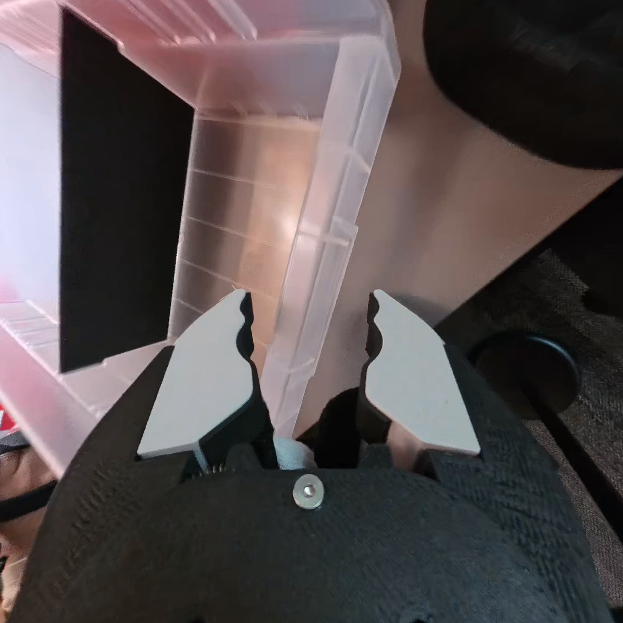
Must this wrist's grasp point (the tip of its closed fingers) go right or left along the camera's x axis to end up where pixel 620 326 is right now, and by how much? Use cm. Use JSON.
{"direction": "right", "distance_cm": 74.1}

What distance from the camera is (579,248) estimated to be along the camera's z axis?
12.8 cm

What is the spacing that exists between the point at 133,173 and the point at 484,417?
0.213 metres

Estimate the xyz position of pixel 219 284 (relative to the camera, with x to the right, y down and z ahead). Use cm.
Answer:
(-7.1, -2.1, 20.2)

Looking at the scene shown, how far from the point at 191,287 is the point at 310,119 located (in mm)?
150

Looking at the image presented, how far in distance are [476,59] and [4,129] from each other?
0.398 metres

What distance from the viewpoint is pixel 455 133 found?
4.72 inches

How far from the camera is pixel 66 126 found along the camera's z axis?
0.423ft

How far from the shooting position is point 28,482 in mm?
309

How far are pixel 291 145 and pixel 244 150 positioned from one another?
3.7cm

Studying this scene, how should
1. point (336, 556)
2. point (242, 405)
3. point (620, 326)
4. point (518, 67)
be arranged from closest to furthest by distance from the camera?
point (336, 556), point (242, 405), point (518, 67), point (620, 326)

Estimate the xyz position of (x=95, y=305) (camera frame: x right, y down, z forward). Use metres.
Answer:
(-0.140, -0.004, 0.169)

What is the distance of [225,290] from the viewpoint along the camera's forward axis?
20.1 centimetres

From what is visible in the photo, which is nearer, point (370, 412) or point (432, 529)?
point (432, 529)

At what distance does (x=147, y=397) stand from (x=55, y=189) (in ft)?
0.948

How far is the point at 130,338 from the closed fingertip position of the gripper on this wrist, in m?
0.153

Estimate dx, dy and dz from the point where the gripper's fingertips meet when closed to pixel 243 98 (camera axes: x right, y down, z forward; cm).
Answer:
(-3.8, -11.1, 0.5)

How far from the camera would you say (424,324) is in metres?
0.100

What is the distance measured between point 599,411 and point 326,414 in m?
0.897

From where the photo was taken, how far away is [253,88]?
135mm

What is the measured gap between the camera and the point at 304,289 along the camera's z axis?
0.365ft

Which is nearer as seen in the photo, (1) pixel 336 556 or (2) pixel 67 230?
(1) pixel 336 556

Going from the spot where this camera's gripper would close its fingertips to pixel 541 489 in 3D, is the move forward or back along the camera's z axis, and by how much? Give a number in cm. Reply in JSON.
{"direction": "back", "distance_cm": 9.1}

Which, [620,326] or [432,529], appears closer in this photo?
[432,529]

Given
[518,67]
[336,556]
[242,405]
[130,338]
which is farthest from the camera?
[130,338]

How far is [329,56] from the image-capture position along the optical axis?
99mm

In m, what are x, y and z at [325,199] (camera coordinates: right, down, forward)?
(0.005, -0.043, 0.101)
